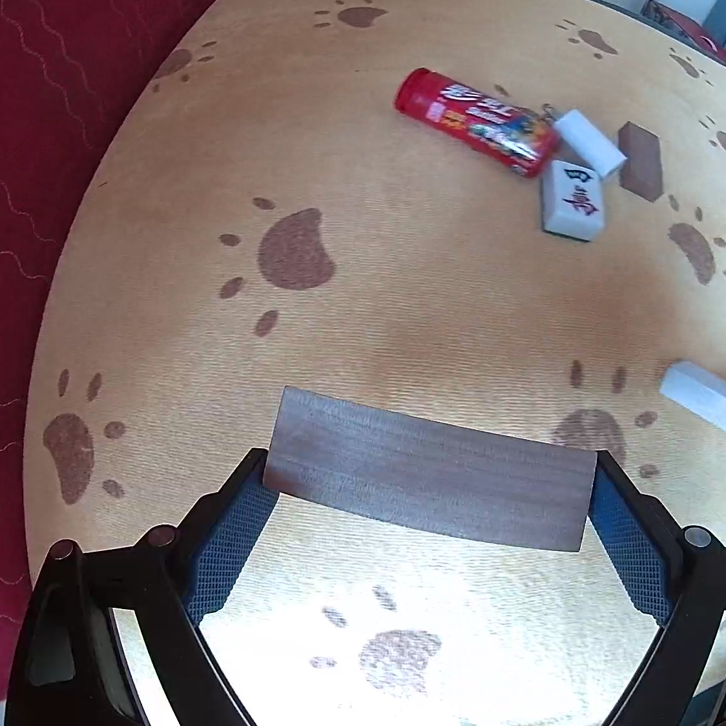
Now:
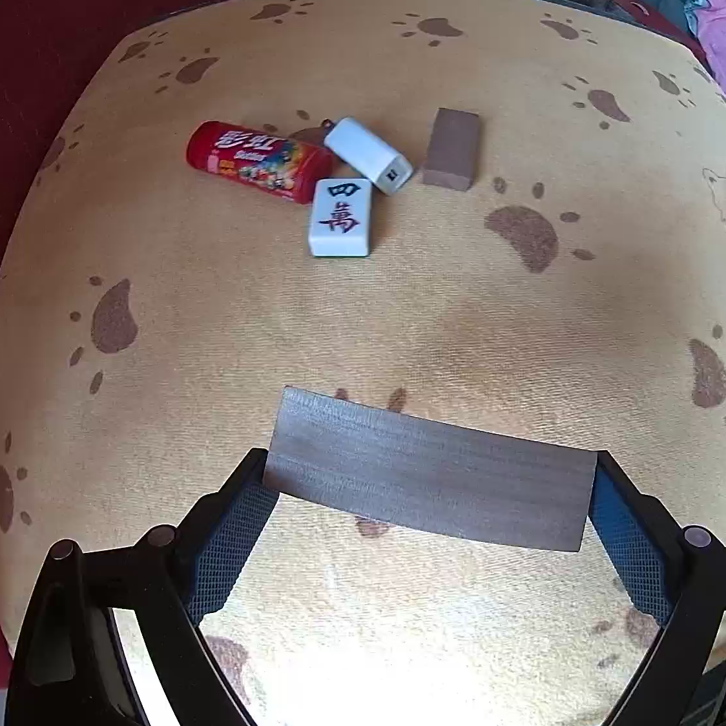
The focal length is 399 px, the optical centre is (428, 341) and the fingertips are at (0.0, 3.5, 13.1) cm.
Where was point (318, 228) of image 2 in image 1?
[563, 205]
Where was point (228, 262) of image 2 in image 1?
[453, 216]
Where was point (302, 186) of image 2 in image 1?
[541, 161]
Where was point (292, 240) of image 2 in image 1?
[522, 210]
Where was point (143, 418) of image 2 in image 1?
[344, 372]
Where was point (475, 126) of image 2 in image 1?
[656, 146]
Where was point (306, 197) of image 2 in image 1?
[537, 172]
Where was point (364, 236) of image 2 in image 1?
[602, 223]
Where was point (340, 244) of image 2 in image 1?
[580, 225]
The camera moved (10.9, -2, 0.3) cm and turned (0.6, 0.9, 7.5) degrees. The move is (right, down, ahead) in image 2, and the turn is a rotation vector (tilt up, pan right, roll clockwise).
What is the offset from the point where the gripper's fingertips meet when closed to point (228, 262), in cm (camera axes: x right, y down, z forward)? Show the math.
In image 1: (453, 216)
Lens distortion: too large to triangulate
Estimated depth ≈ 19.1 cm
Right of the camera ≈ -10.7 cm
Down from the camera ≈ -4.2 cm
From the fingertips = (right, down, depth) - fingertips = (-10.7, -4.2, 19.1) - (0.0, 3.5, 13.1) = (-10.7, -7.7, 6.0) cm
Between the fingers? no
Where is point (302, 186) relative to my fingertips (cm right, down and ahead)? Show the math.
In image 1: (541, 161)
Lens distortion: too large to triangulate
Estimated depth ≈ 18.7 cm
Right of the camera ≈ -6.5 cm
Down from the camera ≈ -8.0 cm
From the fingertips = (right, down, depth) - fingertips = (-6.5, -8.0, 18.7) - (0.0, 3.5, 13.1) = (-6.5, -11.5, 5.6) cm
Between the fingers? no
